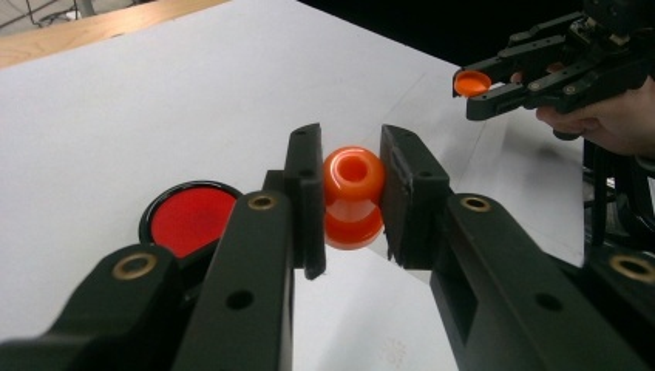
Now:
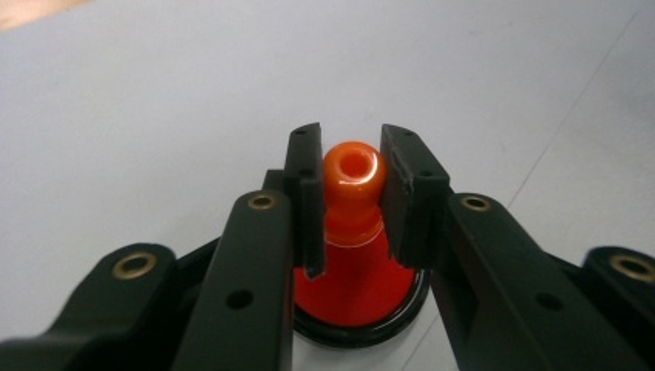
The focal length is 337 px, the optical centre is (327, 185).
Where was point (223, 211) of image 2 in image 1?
[117, 206]
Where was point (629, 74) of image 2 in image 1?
[413, 111]
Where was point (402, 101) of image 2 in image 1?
[255, 132]
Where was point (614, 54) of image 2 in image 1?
[406, 99]
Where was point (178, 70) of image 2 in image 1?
[85, 117]
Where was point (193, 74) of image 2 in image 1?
[98, 120]
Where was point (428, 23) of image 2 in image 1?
[282, 81]
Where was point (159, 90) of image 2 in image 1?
[69, 131]
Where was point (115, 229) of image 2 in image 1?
[31, 223]
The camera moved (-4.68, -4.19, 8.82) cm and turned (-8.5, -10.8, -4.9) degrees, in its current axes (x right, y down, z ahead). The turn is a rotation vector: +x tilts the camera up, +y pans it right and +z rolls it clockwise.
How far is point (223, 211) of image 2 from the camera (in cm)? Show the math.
Match in image 1: (117, 206)
Lens distortion: small
Corrected for the turn = (117, 206) rotated by (8.5, 10.8, 4.9) degrees = (197, 142)
Disparity in y = 142 - 211 = -69 px
Pixels from centre = 142 - 185 = -43 px
Depth = (focal length * move down - pixels from centre * move ahead) / disparity = (337 * (-4.19) - (-43) * 8.82) / (-69) = (-1412.03 - (-379.26)) / (-69) = -1032.77 / (-69) = 15.0 cm
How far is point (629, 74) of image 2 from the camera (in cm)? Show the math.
Match in image 1: (413, 111)
Lens distortion: small
Corrected for the turn = (413, 111) rotated by (8.5, 10.8, 4.9) degrees = (500, 60)
Disparity in x = 500 - 629 = -129 px
Pixels from centre = 500 - 327 = 173 px
Depth = (focal length * move right - pixels from centre * move ahead) / disparity = (337 * (-4.68) - 173 * 8.82) / (-129) = (-1577.16 - 1525.86) / (-129) = -3103.02 / (-129) = 24.1 cm
